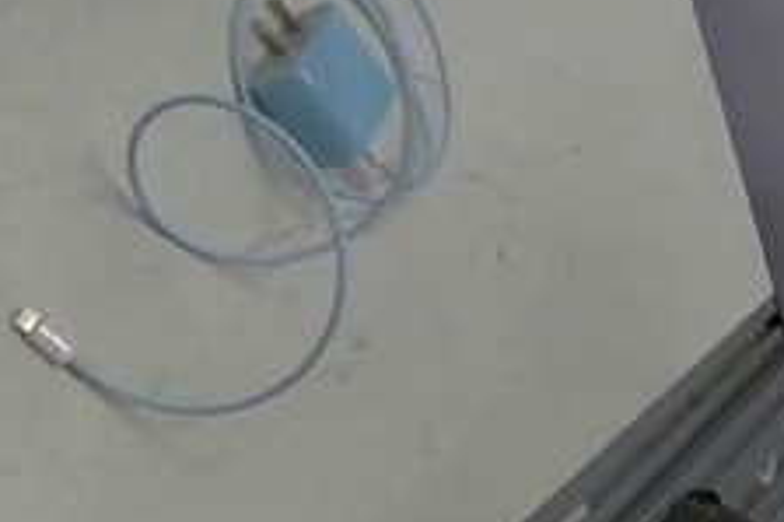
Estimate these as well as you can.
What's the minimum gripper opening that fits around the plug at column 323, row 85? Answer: Approx. 6 centimeters.
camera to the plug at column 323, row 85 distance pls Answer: Approx. 48 centimeters.
